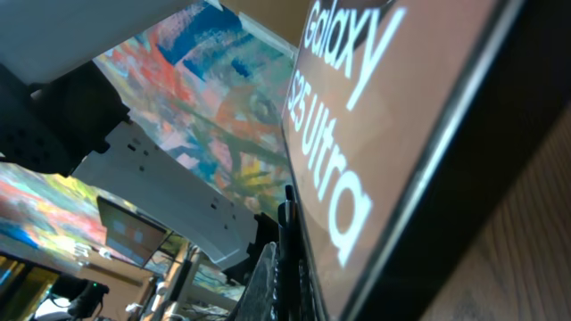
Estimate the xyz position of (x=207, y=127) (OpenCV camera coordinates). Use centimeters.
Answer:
(-29.1, -12.1, 111.8)

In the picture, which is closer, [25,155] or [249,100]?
[25,155]

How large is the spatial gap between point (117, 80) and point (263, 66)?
0.574 metres

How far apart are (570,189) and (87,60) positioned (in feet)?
1.302

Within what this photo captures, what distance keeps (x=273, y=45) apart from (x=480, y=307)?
71.5 centimetres

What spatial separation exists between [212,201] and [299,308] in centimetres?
27.8

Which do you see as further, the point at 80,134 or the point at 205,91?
the point at 205,91

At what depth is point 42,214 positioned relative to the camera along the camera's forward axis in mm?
2606

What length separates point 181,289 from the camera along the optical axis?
136.4 centimetres

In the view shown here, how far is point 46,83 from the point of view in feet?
0.752

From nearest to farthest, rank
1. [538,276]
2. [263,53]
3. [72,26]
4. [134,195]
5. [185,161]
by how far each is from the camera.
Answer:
[72,26] → [538,276] → [134,195] → [263,53] → [185,161]

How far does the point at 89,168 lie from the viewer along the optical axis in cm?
25.2

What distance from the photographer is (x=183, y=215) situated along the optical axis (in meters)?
0.301

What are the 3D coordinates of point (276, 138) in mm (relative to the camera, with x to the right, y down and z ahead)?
(-25, -76, 1077)

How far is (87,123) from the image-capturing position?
25.0 cm

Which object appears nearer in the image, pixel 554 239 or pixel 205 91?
pixel 554 239

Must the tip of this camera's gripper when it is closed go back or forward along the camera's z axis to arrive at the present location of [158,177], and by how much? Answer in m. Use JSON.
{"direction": "forward", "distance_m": 0.192}

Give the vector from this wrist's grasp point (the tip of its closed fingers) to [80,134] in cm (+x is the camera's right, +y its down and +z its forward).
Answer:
(-17.1, -5.6, 14.9)

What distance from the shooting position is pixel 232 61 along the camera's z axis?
33.71 inches

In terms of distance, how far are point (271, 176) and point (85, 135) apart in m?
1.038

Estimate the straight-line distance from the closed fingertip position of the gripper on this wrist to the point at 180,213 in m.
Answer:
0.231

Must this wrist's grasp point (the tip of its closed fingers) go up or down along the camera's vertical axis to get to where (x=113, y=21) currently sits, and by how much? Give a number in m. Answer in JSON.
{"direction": "up", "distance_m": 0.132}

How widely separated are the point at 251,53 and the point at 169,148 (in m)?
0.664

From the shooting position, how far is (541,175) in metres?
0.254

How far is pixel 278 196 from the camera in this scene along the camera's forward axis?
1385 millimetres

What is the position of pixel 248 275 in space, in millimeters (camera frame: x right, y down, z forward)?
(-39, 133, 330)

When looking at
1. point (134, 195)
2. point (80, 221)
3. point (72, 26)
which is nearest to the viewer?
point (72, 26)
